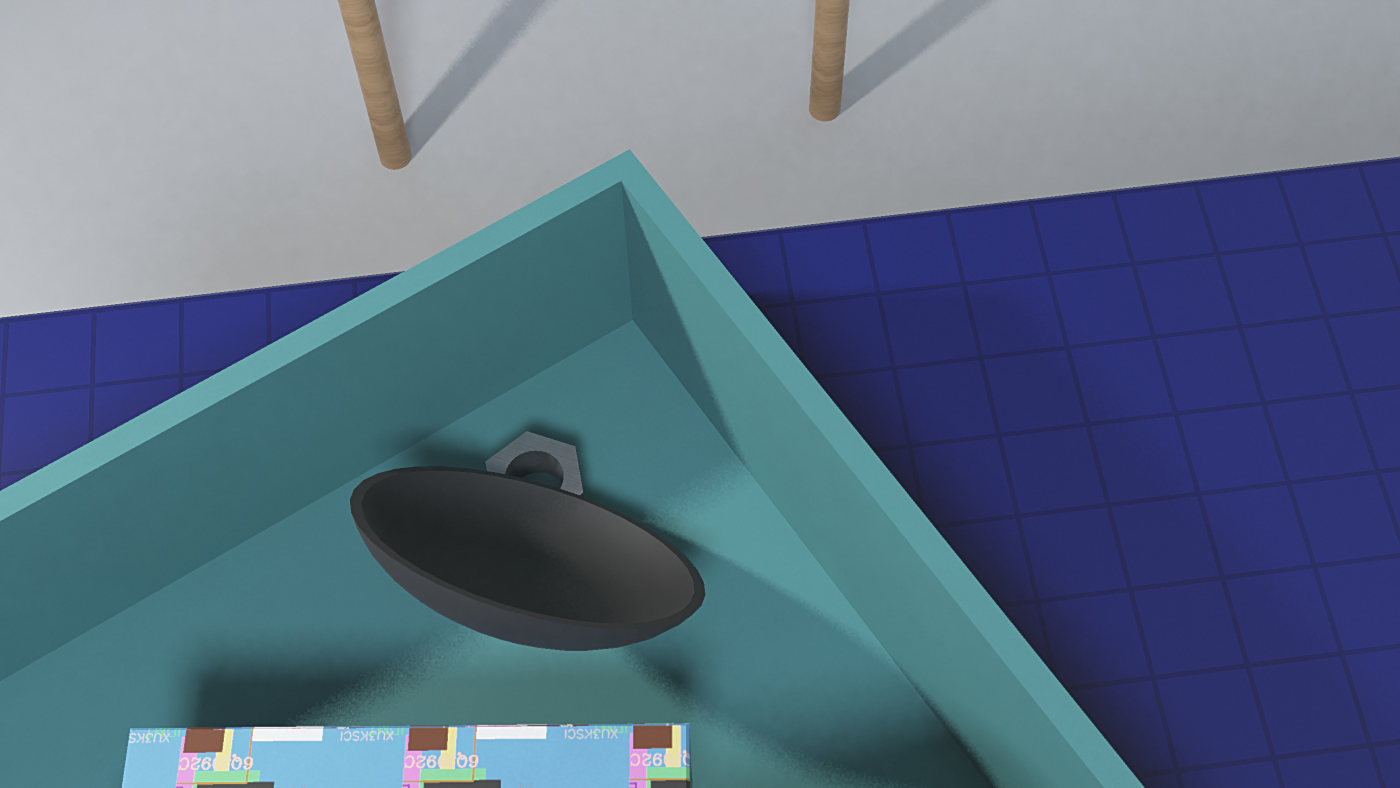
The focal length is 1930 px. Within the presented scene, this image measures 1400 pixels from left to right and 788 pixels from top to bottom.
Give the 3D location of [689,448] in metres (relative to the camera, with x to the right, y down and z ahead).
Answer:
(-0.003, 0.016, 0.561)

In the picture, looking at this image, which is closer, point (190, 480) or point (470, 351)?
point (190, 480)

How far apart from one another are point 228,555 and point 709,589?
0.137 meters

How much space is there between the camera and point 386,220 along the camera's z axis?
5.434 ft

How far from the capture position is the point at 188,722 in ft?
1.713

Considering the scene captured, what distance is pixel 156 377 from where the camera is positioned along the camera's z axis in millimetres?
578

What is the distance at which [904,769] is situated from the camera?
1.685ft

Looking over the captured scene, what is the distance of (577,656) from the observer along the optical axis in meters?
0.530

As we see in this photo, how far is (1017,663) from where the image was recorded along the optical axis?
17.77 inches

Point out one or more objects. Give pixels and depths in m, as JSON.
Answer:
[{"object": "bowl", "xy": [524, 558], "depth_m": 0.521}]

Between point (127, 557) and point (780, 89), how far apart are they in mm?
1262

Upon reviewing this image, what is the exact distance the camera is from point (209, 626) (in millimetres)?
536

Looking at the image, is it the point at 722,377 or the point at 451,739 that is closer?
the point at 451,739

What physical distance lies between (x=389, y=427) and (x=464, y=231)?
1118 mm

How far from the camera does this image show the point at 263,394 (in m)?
0.498

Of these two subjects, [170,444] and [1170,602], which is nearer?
[170,444]

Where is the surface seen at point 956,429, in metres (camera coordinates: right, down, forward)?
(0.075, 0.010, 0.567)
